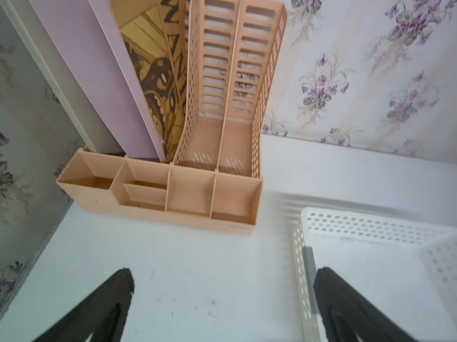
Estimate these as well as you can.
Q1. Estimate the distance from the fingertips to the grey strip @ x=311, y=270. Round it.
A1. approx. 23 cm

